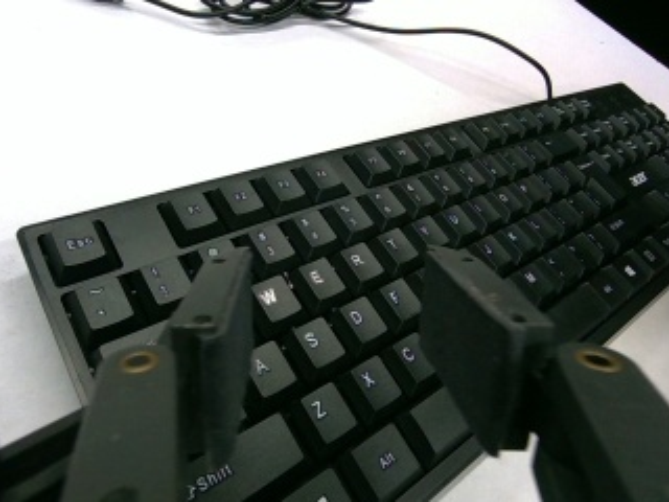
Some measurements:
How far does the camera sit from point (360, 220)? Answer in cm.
Approximately 17.8 centimetres
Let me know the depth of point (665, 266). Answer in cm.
Approximately 24.0 centimetres
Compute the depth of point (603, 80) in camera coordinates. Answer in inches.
Approximately 16.5 inches
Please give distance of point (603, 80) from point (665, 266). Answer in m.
Approximately 0.250 metres
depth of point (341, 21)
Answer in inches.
Approximately 12.7 inches
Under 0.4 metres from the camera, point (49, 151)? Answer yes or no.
Yes
